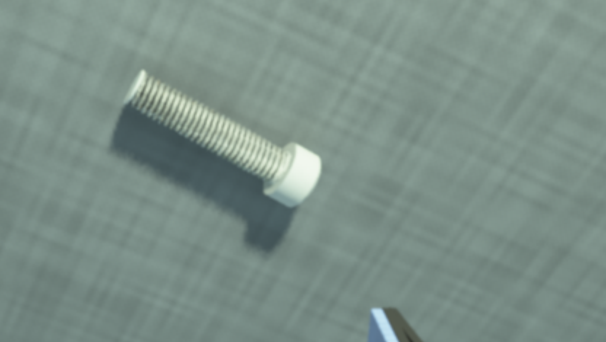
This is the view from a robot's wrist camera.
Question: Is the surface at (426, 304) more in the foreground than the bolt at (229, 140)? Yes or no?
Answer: No

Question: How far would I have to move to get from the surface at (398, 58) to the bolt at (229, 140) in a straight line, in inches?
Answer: They're about 2.3 inches apart.

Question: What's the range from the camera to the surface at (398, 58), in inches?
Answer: 9.2 inches.

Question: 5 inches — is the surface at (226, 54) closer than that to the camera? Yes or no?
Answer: No

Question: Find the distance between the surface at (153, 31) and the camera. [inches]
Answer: Approximately 8.6 inches.

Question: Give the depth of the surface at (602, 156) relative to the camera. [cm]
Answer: Looks like 26.0 centimetres.

